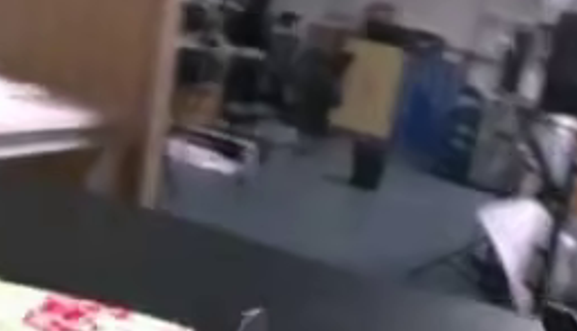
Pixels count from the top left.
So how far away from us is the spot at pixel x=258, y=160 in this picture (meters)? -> Approximately 5.566 meters.
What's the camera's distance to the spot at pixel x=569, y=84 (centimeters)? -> Maybe 218.4 centimeters.
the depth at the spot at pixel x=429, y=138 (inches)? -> The camera is 305.4 inches from the spot at pixel x=429, y=138.
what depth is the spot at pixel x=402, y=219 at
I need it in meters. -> The depth is 4.685 meters.
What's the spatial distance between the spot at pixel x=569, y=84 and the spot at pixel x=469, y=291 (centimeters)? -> About 149.0 centimeters apart.
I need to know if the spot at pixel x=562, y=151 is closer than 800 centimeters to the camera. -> yes
